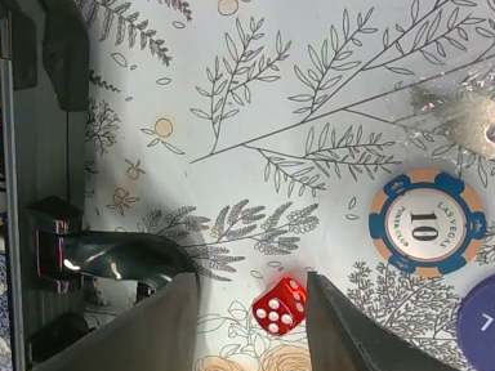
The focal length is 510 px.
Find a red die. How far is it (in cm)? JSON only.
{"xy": [280, 308], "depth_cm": 20.1}
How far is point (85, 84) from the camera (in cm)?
20.7
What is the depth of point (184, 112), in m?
0.21
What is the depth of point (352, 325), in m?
0.10
